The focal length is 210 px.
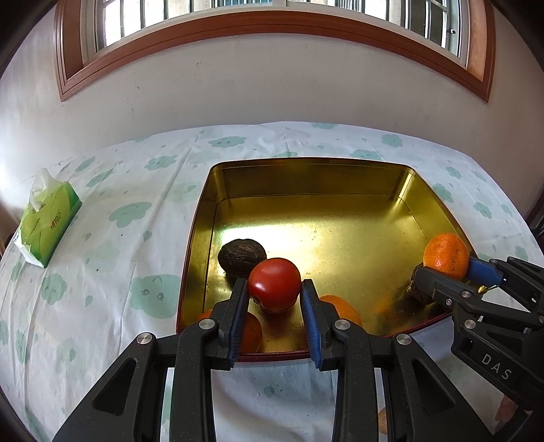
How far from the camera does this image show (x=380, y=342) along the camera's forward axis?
66 millimetres

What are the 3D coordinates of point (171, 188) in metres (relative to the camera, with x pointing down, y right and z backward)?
(-0.056, -0.138, -0.256)

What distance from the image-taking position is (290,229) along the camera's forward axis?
0.679 ft

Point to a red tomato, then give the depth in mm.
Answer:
(274, 284), 108 mm

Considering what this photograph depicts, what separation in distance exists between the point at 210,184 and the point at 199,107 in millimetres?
429

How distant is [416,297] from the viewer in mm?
145

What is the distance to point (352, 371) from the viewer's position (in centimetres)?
4.9

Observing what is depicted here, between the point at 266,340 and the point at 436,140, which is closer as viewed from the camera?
the point at 266,340

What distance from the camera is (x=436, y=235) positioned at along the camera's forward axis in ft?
0.587

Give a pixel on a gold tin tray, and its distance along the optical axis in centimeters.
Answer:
[306, 210], 22.5 centimeters

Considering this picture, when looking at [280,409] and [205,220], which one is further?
[205,220]

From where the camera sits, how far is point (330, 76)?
417mm

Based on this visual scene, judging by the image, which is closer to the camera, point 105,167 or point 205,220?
point 205,220

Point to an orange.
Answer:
(340, 309)

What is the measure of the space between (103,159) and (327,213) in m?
0.500

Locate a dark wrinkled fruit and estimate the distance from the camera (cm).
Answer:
[242, 255], 14.9 cm

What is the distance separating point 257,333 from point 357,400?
8.4cm

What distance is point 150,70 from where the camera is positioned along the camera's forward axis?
0.369 metres

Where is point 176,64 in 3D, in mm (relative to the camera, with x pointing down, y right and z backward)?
(-435, -252, -373)

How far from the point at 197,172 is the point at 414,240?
0.981 feet

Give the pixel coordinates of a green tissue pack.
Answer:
[48, 217]

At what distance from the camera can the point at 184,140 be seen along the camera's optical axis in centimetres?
36.3
